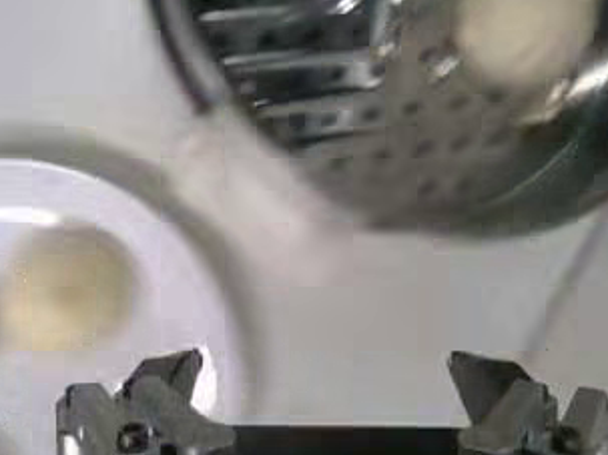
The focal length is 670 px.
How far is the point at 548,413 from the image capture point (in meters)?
0.17

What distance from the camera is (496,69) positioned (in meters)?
0.35

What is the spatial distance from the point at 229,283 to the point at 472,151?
21.0 cm

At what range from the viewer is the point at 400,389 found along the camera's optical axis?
0.53m

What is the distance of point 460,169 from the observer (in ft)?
1.20

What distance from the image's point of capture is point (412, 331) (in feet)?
1.75

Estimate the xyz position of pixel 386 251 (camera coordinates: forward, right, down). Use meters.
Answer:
(0.526, 0.064, 0.019)

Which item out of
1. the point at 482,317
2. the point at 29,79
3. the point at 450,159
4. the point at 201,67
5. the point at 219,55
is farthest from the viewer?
the point at 482,317

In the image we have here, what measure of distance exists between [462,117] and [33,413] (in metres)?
0.34

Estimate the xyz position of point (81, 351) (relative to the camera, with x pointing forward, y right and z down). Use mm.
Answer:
(459, -154, 86)

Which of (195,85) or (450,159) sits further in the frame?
(450,159)

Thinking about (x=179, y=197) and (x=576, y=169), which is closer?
(x=576, y=169)

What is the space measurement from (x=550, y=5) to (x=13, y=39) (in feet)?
1.11

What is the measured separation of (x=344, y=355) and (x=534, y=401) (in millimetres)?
349

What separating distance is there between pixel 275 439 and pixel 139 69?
36.0 centimetres

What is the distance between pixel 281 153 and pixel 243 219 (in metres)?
0.20

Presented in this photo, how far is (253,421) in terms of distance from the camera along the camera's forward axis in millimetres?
495

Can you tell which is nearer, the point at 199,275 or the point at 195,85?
the point at 195,85

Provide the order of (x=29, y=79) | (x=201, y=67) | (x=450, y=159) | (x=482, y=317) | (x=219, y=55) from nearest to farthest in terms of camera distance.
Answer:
(x=201, y=67)
(x=219, y=55)
(x=450, y=159)
(x=29, y=79)
(x=482, y=317)

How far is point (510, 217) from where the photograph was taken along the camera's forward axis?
310 millimetres

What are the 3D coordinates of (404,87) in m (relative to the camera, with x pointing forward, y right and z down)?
(0.360, 0.054, -0.076)

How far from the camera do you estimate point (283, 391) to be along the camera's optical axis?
50.6cm

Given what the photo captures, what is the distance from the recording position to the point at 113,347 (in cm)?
46.4
